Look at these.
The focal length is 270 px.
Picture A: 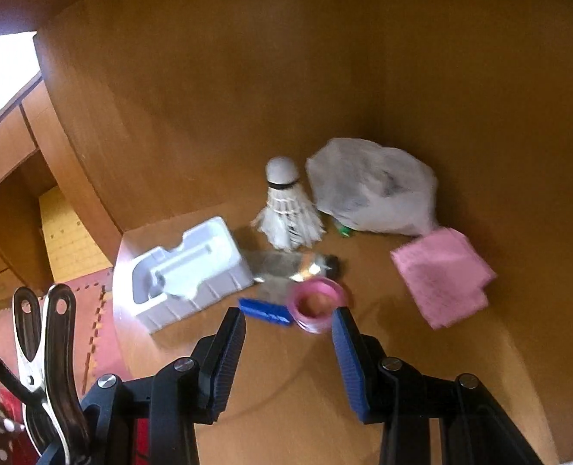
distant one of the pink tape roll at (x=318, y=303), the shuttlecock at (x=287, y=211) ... The shuttlecock.
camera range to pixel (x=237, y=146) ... 11.5 inches.
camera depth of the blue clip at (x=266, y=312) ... 7.9 inches.
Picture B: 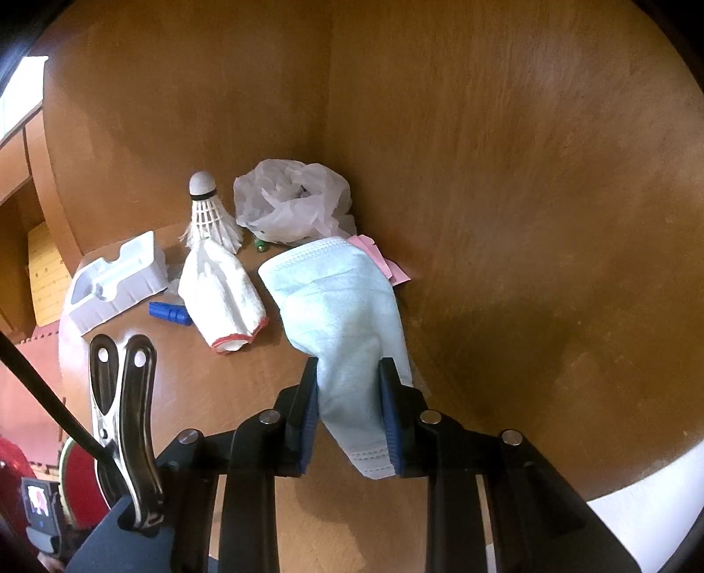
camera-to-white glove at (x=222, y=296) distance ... 6.1 inches.
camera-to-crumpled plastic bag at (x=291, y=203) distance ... 8.0 inches.
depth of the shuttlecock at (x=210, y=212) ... 8.7 inches.
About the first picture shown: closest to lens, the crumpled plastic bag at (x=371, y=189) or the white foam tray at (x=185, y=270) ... The crumpled plastic bag.
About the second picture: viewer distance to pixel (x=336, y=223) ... 8.7 inches.
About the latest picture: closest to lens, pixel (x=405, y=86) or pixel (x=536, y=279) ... Pixel (x=536, y=279).
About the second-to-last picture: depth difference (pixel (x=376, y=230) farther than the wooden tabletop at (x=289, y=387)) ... 2.7 inches.
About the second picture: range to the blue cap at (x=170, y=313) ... 7.1 inches.
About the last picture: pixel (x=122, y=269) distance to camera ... 8.3 inches.
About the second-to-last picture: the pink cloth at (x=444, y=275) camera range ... 7.1 inches.
